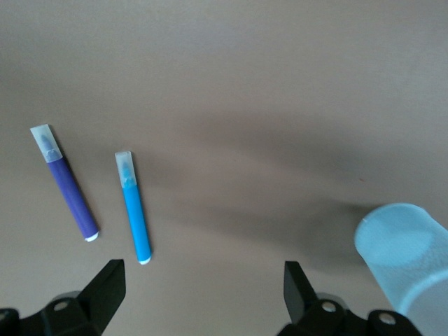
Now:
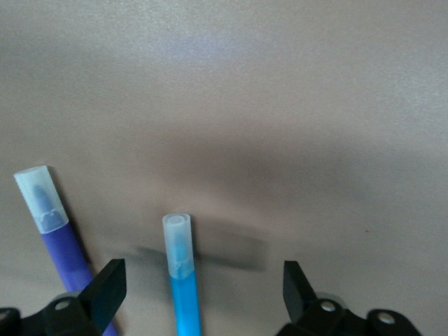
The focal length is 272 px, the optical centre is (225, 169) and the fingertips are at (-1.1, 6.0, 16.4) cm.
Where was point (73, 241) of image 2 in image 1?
[65, 169]
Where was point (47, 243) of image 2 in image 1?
[50, 168]
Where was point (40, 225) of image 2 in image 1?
[46, 158]
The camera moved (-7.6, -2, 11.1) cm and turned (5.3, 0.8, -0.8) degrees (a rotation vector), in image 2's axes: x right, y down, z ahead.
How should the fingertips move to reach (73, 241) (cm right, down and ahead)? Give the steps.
Same point in image 1: (65, 169)
Lens distortion: small
With the camera's turn undone = (65, 169) rotated by (-5.3, -0.8, 0.8) degrees = (59, 192)
Shift in y = 192 − 241 = -49 px
Pixels from centre = 192 − 169 = 23 px
Depth = (focal length × move down − pixels from centre × move ahead) ÷ shift = (272 × (-2) − 23 × 11.1) ÷ (-49) = (-544 − 255.3) ÷ (-49) = -799.3 ÷ (-49) = 16.3 cm
Right of the camera ≈ -9.3 cm
Down from the camera ≈ 4.4 cm
From the fingertips = (right, down, depth) − fingertips = (-9.3, 4.4, 16.3) − (-1.1, 6.0, 16.4) = (-8.2, -1.6, -0.1) cm
Is that point where the fingertips would close? no
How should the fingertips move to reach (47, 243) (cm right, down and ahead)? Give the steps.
Same point in image 1: (50, 168)
Lens distortion: small
With the camera's turn undone = (50, 168) rotated by (-5.3, -0.8, 0.8) degrees = (44, 191)
Shift in y = 191 − 243 = -52 px
Pixels from centre = 191 − 169 = 22 px
Depth = (focal length × move down − pixels from centre × move ahead) ÷ shift = (272 × (-2) − 22 × 11.1) ÷ (-52) = (-544 − 244.2) ÷ (-52) = -788.2 ÷ (-52) = 15.2 cm
Right of the camera ≈ -10.1 cm
Down from the camera ≈ 4.2 cm
From the fingertips = (right, down, depth) − fingertips = (-10.1, 4.2, 15.2) − (-1.1, 6.0, 16.4) = (-9.0, -1.8, -1.2) cm
Is that point where the fingertips would close? no
